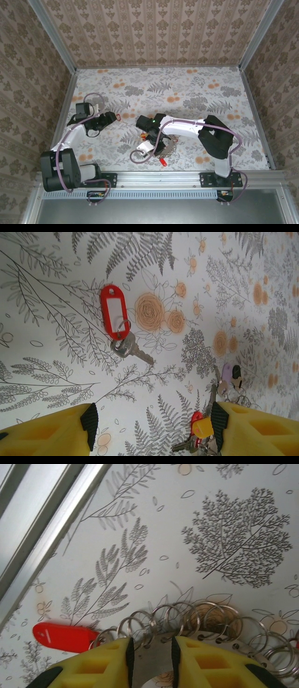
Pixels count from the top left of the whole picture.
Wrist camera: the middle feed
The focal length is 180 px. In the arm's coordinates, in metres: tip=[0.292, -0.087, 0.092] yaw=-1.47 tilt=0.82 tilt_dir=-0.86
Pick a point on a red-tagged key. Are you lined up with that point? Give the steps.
Red-tagged key: at (115, 321)
Where the gripper would land if lowered straight down: (92, 384)
Gap right in the picture ≈ 0.020 m
Gap up in the picture ≈ 0.054 m
Picture right, in the arm's axes = (cos(yaw), sin(yaw)) = (cos(-1.47), sin(-1.47)) = (0.101, -0.995)
Picture up, in the arm's axes = (-sin(yaw), cos(yaw)) = (0.995, 0.101)
Move = gap right × picture right + gap up × picture up = 0.020 × (0.101, -0.995) + 0.054 × (0.995, 0.101) = (0.056, -0.014) m
New position = tip + move = (0.292, -0.087) + (0.056, -0.014) = (0.348, -0.101) m
Distance to move = √(0.056² + (-0.014)²) = 0.058 m
Lined up (within 0.02 m)? 0.058 ≥ 0.02, so no
